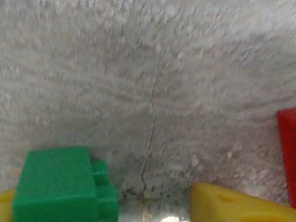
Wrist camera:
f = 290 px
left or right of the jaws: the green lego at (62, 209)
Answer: left
